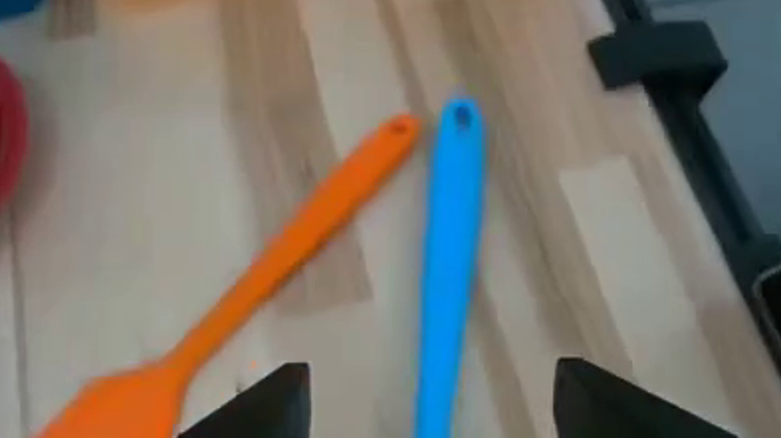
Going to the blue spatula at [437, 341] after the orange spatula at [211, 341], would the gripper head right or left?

right

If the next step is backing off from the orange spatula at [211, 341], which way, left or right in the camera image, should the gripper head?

right

